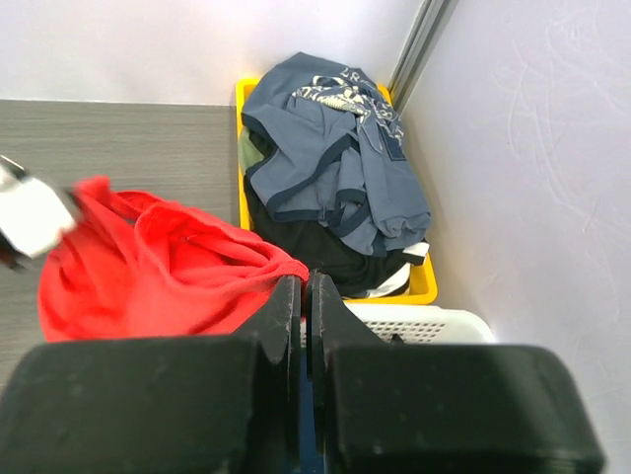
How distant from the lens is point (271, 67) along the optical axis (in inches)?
23.15

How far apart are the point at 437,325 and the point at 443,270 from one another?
0.109 metres

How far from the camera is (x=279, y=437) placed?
0.063 meters

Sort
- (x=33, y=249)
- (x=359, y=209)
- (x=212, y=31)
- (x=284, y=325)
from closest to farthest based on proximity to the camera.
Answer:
(x=284, y=325)
(x=33, y=249)
(x=359, y=209)
(x=212, y=31)

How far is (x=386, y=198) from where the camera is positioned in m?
0.472

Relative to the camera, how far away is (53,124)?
58.0 cm

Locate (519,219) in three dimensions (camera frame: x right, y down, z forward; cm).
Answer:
(20.6, -1.7, 39.1)

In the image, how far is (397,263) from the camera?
0.500 metres

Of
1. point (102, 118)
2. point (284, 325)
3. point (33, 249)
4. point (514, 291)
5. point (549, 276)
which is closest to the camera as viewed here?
point (284, 325)

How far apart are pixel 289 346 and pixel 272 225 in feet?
1.292

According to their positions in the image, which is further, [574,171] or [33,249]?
[574,171]

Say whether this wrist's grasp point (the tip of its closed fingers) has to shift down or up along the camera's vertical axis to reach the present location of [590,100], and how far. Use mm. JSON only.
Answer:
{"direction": "up", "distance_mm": 128}

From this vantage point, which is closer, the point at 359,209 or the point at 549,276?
the point at 549,276

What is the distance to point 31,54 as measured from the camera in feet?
1.733

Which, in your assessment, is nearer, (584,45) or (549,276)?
(584,45)

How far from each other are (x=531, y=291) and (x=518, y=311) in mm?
30

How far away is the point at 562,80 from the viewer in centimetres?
33.2

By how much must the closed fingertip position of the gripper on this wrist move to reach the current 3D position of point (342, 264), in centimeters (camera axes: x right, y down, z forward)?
(3.4, 1.5, 32.1)

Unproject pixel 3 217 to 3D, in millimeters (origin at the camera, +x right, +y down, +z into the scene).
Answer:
(-239, -14, 291)

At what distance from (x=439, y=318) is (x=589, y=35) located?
0.972 ft

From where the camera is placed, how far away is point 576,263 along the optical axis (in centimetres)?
32.5

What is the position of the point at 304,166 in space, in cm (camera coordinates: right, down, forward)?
(-1.6, -8.5, 47.2)

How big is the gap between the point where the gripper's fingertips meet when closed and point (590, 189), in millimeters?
282

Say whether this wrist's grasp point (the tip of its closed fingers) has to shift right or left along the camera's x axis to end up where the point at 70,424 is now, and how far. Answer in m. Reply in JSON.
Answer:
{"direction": "left", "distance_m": 0.017}

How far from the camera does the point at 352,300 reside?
0.469 m

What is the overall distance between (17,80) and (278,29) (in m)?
0.393

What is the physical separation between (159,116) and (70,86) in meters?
0.131
